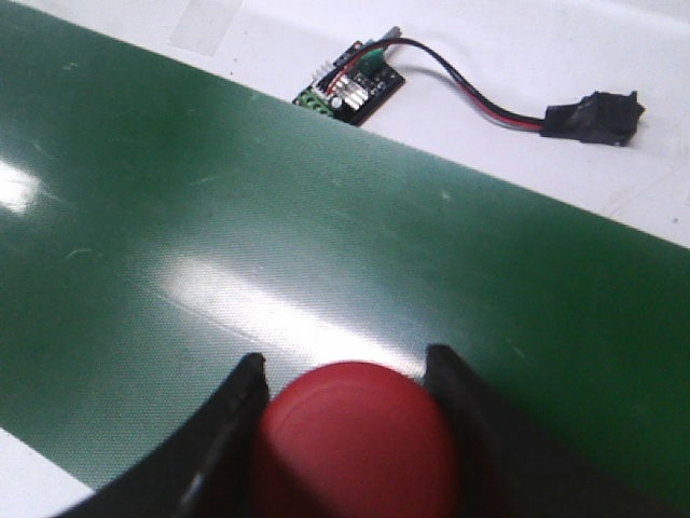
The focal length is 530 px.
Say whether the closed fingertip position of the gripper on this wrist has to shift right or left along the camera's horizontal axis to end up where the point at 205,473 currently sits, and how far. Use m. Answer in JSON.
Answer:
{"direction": "left", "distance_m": 0.021}

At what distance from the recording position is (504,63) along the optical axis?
10.68 inches

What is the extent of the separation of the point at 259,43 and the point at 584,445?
24.9 cm

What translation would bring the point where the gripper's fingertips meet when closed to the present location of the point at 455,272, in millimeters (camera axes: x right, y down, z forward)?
(34, -24, 55)

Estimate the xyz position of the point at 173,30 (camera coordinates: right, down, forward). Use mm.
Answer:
(-97, -124, 307)

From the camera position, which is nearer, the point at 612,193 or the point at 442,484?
the point at 442,484

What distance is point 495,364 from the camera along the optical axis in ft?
0.533

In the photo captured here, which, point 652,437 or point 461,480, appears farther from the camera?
point 652,437

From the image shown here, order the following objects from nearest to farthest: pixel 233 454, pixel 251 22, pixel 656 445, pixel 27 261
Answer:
1. pixel 233 454
2. pixel 656 445
3. pixel 27 261
4. pixel 251 22

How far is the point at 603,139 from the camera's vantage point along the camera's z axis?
0.810 feet

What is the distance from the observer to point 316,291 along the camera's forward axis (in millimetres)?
177

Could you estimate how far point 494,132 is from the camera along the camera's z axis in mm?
260

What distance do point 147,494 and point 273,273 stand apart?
117 millimetres

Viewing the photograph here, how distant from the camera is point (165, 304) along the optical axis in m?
0.184

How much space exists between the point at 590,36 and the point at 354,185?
0.169 meters

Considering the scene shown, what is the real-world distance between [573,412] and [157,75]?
7.46 inches

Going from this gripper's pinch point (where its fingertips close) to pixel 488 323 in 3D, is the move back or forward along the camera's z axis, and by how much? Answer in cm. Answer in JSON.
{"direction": "forward", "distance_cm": 4.9}

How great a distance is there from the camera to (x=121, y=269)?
19.0cm

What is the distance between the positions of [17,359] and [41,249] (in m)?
0.040

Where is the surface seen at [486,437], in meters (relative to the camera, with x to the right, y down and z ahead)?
(0.021, 0.028, 0.078)

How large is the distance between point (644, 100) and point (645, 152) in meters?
0.027

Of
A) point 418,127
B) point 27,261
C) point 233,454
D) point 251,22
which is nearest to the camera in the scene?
point 233,454

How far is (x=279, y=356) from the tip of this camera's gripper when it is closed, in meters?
0.061

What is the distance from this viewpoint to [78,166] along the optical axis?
0.674 feet

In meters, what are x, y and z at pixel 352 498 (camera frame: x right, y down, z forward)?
(0.002, 0.040, 0.085)

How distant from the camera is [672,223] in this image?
0.236 meters

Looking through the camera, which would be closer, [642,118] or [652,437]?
[652,437]
